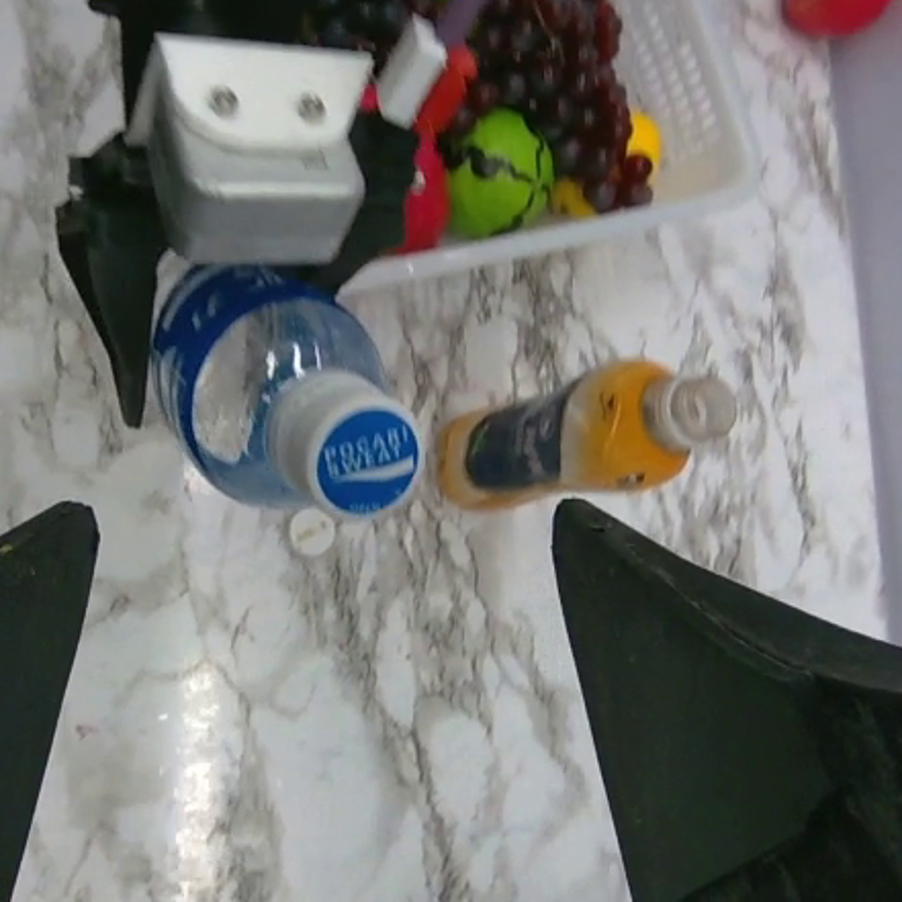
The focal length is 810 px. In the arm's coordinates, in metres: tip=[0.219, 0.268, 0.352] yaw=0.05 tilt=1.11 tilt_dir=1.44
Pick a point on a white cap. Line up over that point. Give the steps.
White cap: at (344, 442)
Spot straight below the gripper: (146, 564)
Offset right in the image ~ 0.011 m
Offset up in the image ~ 0.017 m
Image right, in the arm's axes = (cos(yaw), sin(yaw)) = (cos(0.05), sin(0.05)) = (0.999, 0.050)
Image up, in the arm's axes = (-sin(yaw), cos(yaw)) = (-0.050, 0.999)
Move = offset right * image right + offset up * image up = 0.011 * (0.999, 0.050) + 0.017 * (-0.050, 0.999) = (0.010, 0.018) m
New position = tip + move = (0.219, 0.268) + (0.010, 0.018) = (0.229, 0.286) m
Distance to move = sqrt(0.010**2 + 0.018**2) = 0.021 m
Lined up before the move (within 0.02 m)? 0.021 >= 0.02, so no
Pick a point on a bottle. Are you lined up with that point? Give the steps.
Bottle: at (618, 430)
Spot straight below the gripper: (146, 564)
Offset right in the image ~ 0.184 m
Offset up in the image ~ 0.053 m
Image right, in the arm's axes = (cos(yaw), sin(yaw)) = (cos(0.05), sin(0.05)) = (0.999, 0.050)
Image up, in the arm's axes = (-sin(yaw), cos(yaw)) = (-0.050, 0.999)
Move = offset right * image right + offset up * image up = 0.184 * (0.999, 0.050) + 0.053 * (-0.050, 0.999) = (0.181, 0.062) m
New position = tip + move = (0.219, 0.268) + (0.181, 0.062) = (0.400, 0.330) m
Distance to move = sqrt(0.181**2 + 0.062**2) = 0.191 m
Lined up (within 0.02 m)? 0.191 >= 0.02, so no
